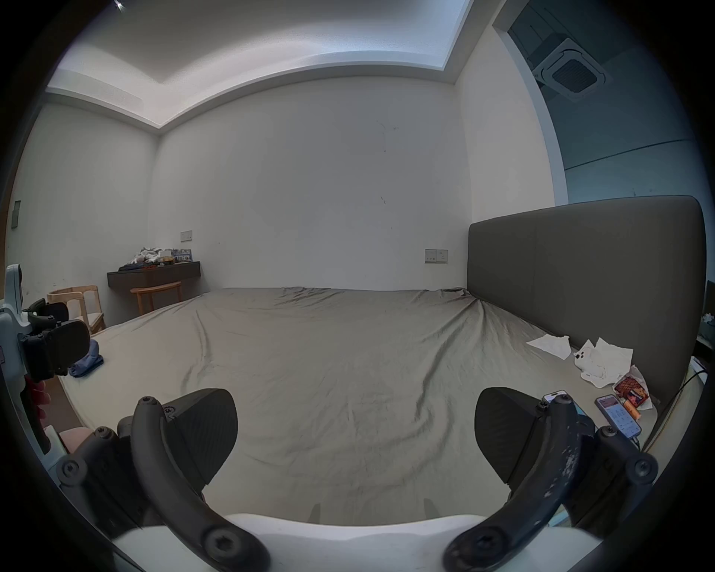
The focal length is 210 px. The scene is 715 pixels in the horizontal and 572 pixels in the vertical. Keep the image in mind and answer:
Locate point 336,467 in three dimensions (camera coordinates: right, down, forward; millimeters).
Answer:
(-31, 264, 234)

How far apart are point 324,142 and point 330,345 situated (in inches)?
58.34

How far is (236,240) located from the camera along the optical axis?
5.010 feet

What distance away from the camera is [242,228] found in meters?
1.507

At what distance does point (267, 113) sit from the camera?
132.2 cm

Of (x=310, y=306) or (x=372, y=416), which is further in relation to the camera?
(x=310, y=306)

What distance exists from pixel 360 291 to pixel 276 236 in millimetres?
764

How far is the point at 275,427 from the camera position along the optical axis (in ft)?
0.994

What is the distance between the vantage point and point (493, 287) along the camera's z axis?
3.493ft

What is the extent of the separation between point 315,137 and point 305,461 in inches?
71.72

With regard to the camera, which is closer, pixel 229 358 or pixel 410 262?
pixel 229 358

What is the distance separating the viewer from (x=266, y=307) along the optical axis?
1041 millimetres

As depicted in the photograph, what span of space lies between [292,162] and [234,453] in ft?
5.653

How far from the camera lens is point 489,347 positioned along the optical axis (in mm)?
583

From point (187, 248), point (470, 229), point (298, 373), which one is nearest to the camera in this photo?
point (298, 373)

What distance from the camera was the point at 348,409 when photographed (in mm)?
366

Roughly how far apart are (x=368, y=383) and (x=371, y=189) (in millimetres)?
1332

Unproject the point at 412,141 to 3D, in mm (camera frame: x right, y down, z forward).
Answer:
(415, -1101, 1329)

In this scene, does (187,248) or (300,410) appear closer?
(300,410)

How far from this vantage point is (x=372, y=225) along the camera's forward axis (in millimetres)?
1459

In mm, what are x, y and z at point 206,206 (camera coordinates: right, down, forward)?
(-1345, -718, 1485)

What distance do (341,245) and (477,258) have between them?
953mm

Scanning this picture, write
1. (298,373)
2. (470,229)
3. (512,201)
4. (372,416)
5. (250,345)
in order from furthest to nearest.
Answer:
(470,229)
(512,201)
(250,345)
(298,373)
(372,416)
